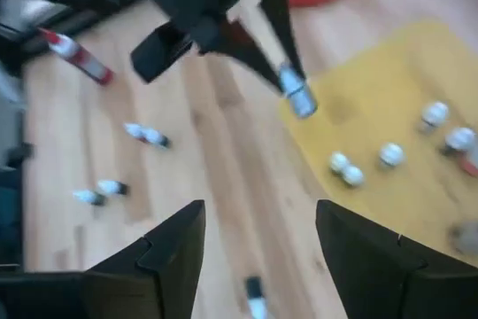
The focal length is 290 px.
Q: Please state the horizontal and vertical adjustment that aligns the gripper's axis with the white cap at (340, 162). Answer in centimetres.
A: Right 10.3 cm / down 5.3 cm
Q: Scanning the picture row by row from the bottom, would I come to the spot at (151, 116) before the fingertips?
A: No
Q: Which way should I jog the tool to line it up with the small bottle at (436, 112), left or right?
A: Right
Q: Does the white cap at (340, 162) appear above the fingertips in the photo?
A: Yes
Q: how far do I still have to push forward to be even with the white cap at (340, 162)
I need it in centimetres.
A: 19.1 cm
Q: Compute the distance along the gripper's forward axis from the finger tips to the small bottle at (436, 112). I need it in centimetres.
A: 19.3 cm
